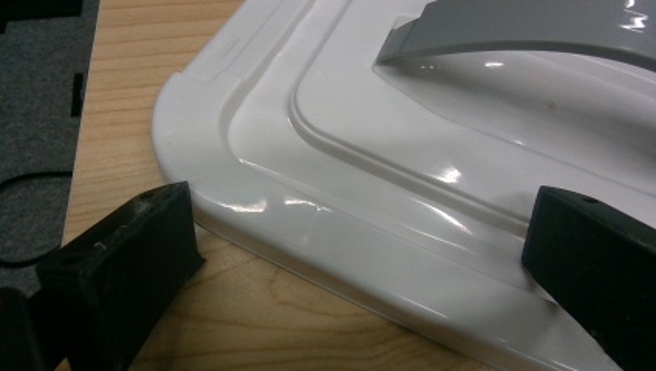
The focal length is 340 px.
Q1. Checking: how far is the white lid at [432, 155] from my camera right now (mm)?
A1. 112 mm.

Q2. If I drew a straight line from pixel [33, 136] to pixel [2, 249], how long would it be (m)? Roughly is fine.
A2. 0.28 m.

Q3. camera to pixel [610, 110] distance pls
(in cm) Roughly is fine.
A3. 13 cm.

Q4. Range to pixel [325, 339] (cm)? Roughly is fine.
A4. 9 cm.

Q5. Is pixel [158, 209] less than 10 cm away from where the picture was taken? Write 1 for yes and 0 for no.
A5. 1

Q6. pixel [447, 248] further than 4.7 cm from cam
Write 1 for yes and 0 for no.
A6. 1

